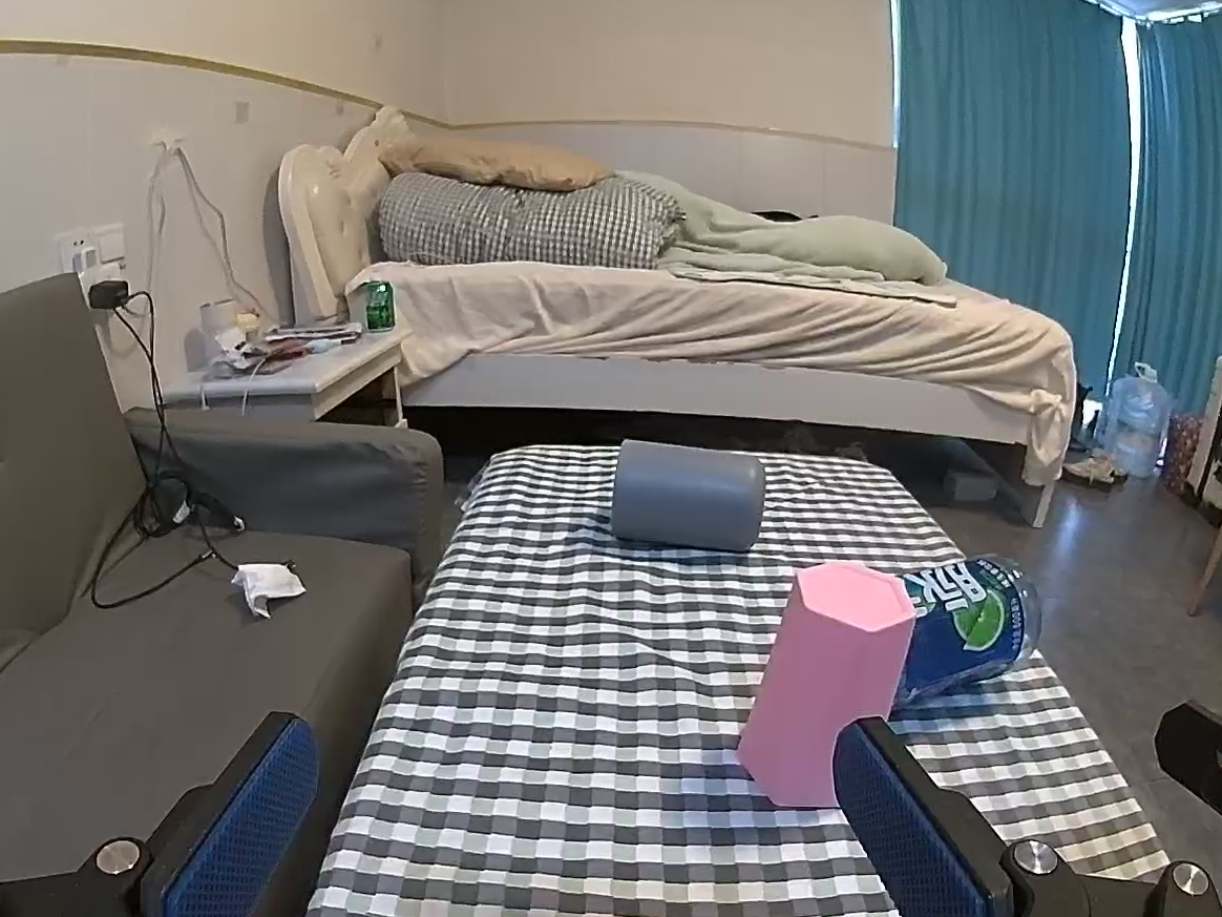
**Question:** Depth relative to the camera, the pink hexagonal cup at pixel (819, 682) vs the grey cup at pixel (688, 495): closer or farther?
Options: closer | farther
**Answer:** closer

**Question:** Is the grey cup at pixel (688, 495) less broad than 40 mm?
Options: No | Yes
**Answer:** No

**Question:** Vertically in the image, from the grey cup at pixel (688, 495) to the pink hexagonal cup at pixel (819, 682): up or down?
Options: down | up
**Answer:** down

